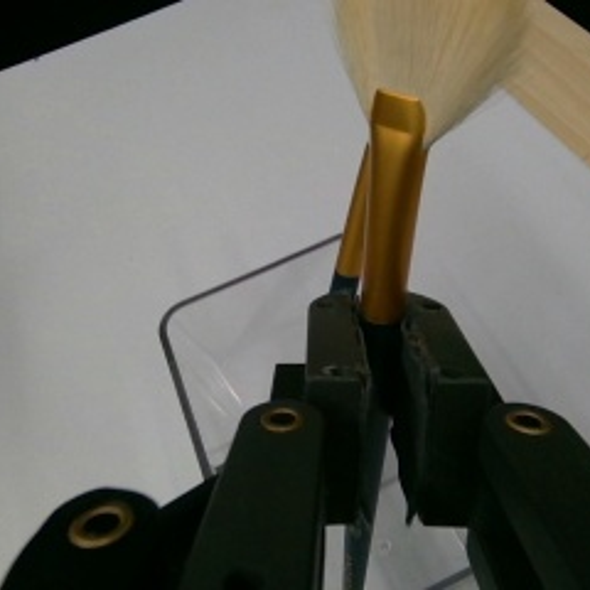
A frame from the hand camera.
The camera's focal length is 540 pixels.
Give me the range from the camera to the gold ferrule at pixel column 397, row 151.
Looks like 8.1 cm.
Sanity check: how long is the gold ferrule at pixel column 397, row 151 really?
That's around 3.8 cm.
